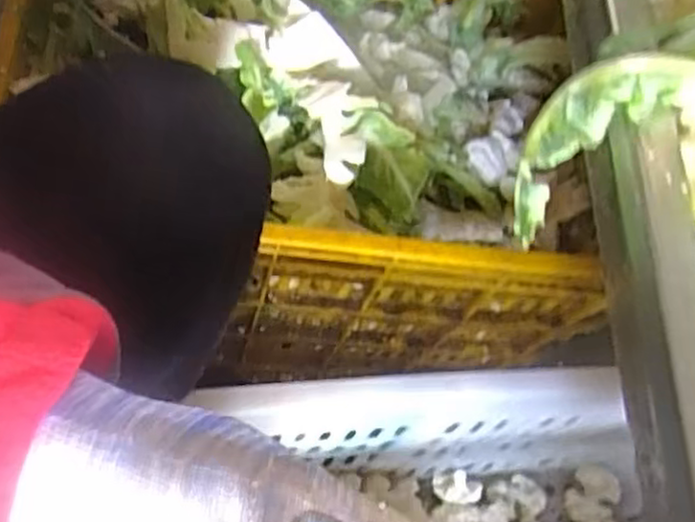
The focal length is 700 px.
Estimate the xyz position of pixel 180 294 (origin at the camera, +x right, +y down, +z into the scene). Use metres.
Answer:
(-0.097, 0.019, 0.384)

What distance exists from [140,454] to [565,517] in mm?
593

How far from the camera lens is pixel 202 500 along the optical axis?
0.17 metres

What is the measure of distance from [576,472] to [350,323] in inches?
10.11

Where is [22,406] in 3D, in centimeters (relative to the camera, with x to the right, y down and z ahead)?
(-8.5, 3.8, 17.1)

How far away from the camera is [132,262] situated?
36.8 centimetres

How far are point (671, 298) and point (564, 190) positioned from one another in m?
0.34

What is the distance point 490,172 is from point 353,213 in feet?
0.40

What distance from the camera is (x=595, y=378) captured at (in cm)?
46.4

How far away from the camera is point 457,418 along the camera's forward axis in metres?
0.49

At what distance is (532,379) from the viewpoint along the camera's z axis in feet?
1.50

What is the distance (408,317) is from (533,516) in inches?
8.78

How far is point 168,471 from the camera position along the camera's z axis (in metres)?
0.17

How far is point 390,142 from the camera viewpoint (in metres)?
0.56

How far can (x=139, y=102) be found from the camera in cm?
30.0

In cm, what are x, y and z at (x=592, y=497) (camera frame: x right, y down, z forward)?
(20.2, 20.6, 68.6)

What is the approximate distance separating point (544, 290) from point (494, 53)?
22.0cm

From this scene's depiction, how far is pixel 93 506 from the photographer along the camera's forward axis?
0.567 ft
